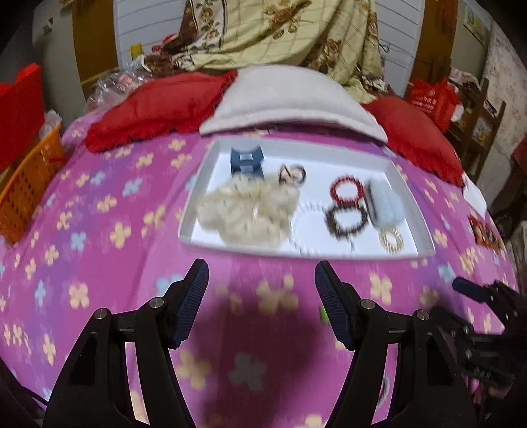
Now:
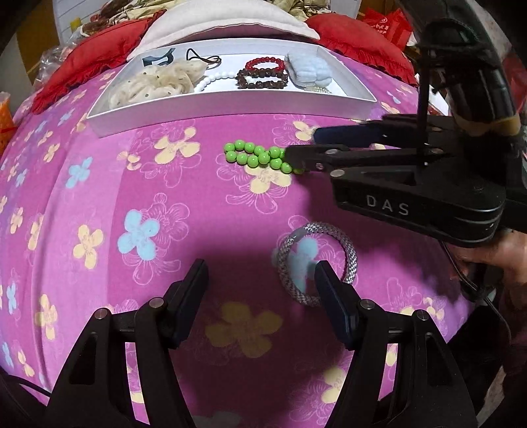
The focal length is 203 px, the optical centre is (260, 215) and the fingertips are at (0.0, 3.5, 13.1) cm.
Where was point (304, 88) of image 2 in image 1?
[381, 231]
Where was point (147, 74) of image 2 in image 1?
[240, 191]
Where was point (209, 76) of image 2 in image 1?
[300, 204]
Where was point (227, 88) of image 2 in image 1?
[320, 234]
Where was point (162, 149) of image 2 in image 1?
[264, 298]
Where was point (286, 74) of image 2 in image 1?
[366, 208]
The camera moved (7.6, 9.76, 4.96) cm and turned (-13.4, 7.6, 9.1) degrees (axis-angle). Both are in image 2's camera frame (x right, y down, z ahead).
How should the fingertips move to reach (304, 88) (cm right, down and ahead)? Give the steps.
In image 1: (381, 231)
Lens distortion: too large to triangulate
Depth by eye ~ 21.8 cm
Right of the camera ~ 5.6 cm
Down from the camera ~ -16.1 cm
From the fingertips = (right, down, depth) - fingertips = (5.6, -16.1, 21.8) - (0.0, 3.5, 13.1) = (5.6, -19.6, 8.7) cm
If I closed now, would that point be between the fingertips? no
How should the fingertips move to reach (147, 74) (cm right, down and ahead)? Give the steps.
In image 1: (240, 191)
Lens distortion: too large to triangulate
Depth by eye ~ 17.9 cm
Right of the camera ~ -14.1 cm
Down from the camera ~ -17.7 cm
From the fingertips = (right, down, depth) - fingertips = (-14.1, -17.7, 17.9) - (0.0, 3.5, 13.1) = (-14.1, -21.2, 4.8) cm
If I closed now, would that point be between the fingertips? no
